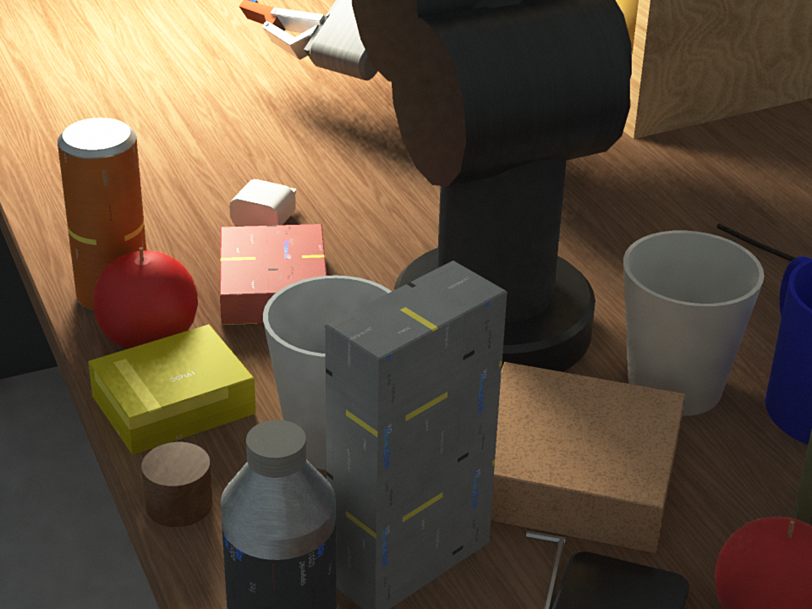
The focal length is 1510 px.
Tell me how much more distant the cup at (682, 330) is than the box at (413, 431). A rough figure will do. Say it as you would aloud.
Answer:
Sixteen centimetres.
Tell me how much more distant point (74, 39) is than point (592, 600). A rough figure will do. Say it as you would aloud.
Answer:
Sixty-two centimetres.
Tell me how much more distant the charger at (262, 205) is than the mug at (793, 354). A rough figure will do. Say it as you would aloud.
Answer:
Twenty-one centimetres.
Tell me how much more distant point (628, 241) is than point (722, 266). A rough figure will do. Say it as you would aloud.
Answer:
Seventeen centimetres.
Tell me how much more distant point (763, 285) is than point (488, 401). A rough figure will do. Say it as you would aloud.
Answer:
Thirty-one centimetres.
